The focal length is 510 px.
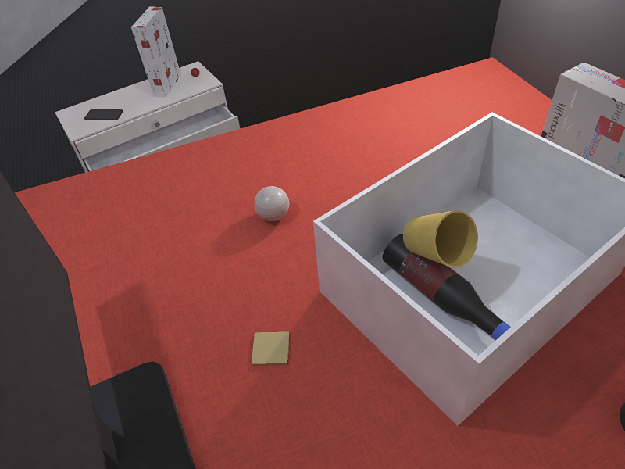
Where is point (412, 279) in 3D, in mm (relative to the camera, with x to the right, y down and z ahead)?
(160, 72, 822)

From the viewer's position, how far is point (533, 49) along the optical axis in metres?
1.201

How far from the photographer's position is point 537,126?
1.135 meters

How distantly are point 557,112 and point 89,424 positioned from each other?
87.4 centimetres

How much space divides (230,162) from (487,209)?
544mm

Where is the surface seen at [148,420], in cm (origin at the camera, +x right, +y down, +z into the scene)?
(-23.0, 26.1, 71.9)

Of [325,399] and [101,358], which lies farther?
[101,358]

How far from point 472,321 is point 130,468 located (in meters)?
0.523

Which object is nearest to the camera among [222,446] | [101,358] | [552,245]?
[222,446]

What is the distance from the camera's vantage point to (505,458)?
66.1cm

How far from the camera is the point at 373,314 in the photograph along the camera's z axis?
735 mm

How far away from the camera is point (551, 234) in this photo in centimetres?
91.3

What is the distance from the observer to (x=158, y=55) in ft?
6.923

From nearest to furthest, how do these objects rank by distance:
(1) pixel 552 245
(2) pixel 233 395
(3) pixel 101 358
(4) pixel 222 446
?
(4) pixel 222 446 → (2) pixel 233 395 → (3) pixel 101 358 → (1) pixel 552 245

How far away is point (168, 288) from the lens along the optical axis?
2.924 ft

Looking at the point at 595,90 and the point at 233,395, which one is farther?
the point at 595,90

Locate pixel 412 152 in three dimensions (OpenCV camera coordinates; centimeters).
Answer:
(21.5, -17.6, 110.1)

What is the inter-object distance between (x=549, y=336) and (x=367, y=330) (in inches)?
10.56

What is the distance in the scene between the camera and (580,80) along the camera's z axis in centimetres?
84.6

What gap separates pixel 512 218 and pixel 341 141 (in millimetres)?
405

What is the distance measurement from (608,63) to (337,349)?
79.5 cm

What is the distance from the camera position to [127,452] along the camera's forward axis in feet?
2.263
